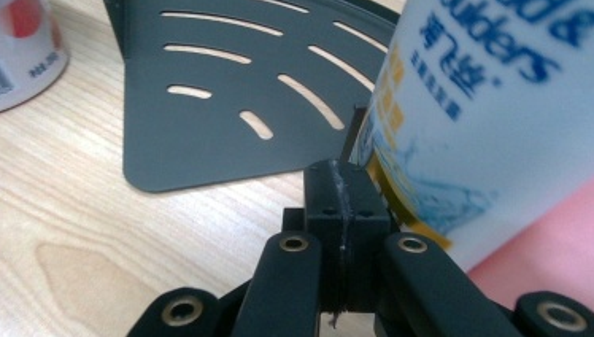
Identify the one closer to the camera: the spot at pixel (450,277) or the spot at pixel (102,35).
The spot at pixel (450,277) is nearer.
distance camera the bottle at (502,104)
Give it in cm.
The bottle at (502,104) sits about 5.6 cm away.
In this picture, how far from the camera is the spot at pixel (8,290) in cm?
Maybe 12.4 cm.
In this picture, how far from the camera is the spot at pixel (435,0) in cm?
6.4 cm, roughly.
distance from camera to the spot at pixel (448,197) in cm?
7.3 cm.
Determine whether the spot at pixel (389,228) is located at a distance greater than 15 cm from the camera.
No
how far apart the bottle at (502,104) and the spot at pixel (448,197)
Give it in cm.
It comes to 2.4 cm.
